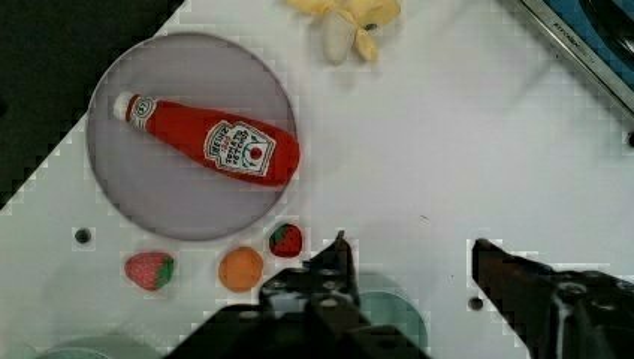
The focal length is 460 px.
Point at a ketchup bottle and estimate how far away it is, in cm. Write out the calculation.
Pixel: (237, 145)
Opposite edges: (198, 161), (213, 110)
Size in the image = √((213 - 198)² + (161 - 110)²) = 53 px
Real size ≈ 6.1 cm
Depth = focal length · real size / size in the image = 460 · 6.1 / 53 = 52.9 cm
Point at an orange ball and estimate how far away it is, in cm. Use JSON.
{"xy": [241, 268], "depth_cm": 56.4}
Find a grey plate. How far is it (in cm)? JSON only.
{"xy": [190, 69], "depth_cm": 56.5}
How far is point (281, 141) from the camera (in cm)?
51.6
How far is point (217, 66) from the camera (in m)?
0.565
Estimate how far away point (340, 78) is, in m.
0.573
